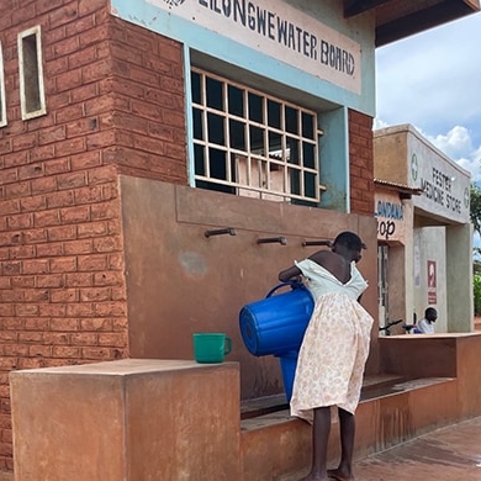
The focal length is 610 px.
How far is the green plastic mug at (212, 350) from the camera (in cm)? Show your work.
Endpoints: (192, 348), (231, 348)
Actual size ≈ 20.5 cm
Size in pixels = 231 - 192 = 39 px
Distance = focal length × actual size / size in pixels = 610 × 20.5 / 39 = 320.6 cm
